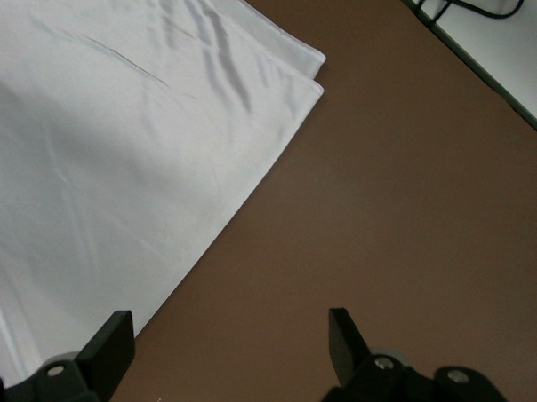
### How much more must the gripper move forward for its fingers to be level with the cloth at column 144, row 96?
Something like 35.3 cm.

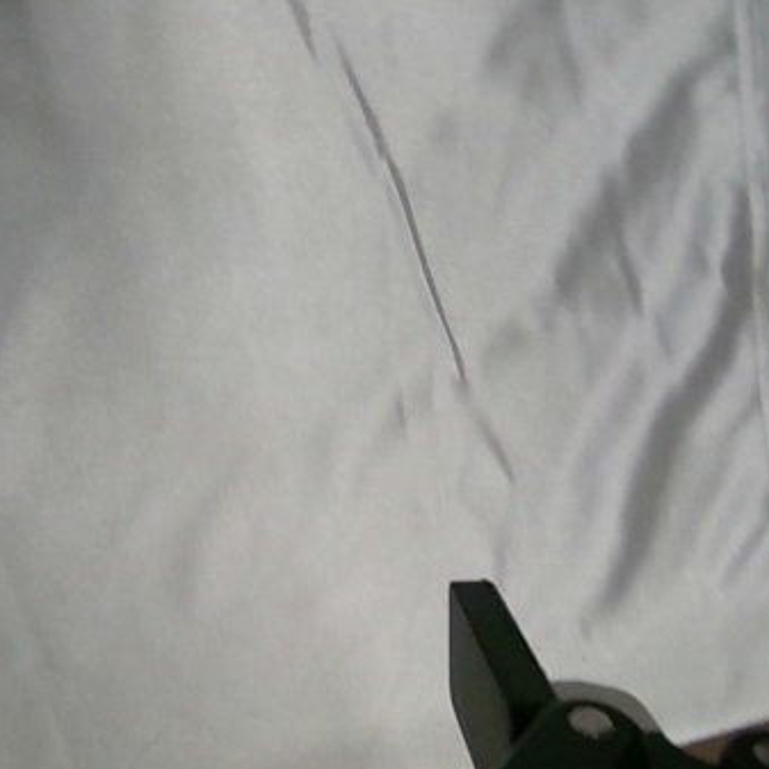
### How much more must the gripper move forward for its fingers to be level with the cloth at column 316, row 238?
Something like 18.6 cm.

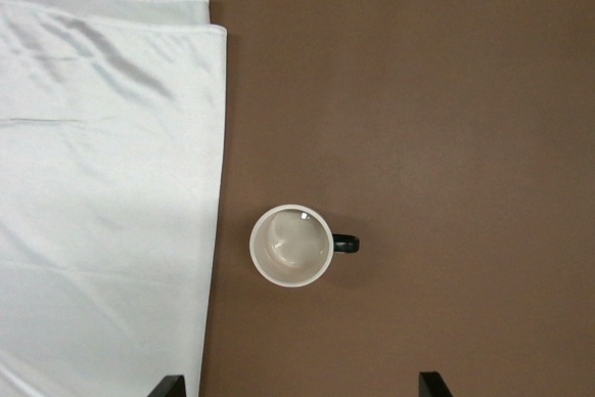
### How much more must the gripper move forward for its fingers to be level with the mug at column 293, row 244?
Something like 36.7 cm.

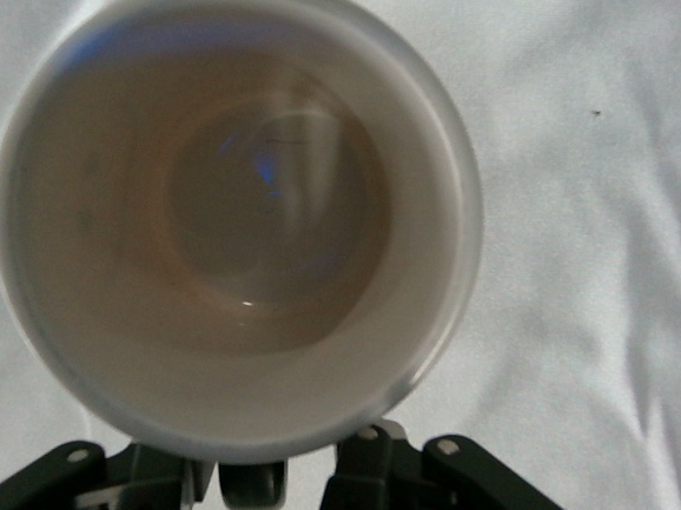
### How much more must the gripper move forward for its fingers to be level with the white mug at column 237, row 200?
Something like 0.9 cm.

